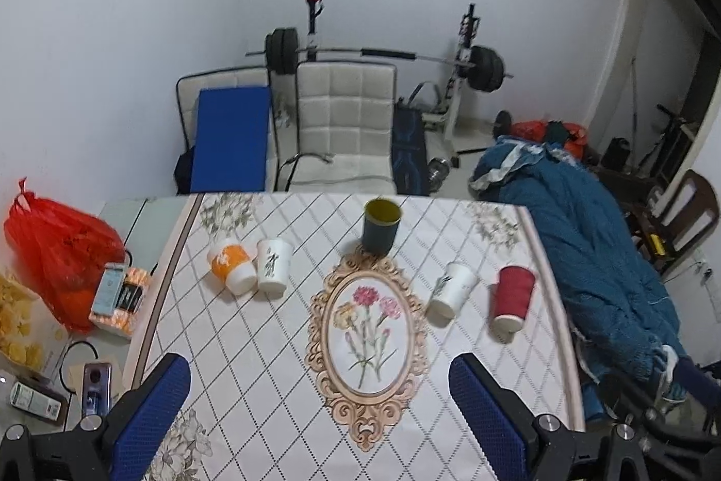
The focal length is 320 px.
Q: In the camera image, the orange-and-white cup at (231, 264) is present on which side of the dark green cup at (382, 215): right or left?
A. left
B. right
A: A
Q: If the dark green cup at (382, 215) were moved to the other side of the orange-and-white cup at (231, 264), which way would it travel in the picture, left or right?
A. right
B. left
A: B
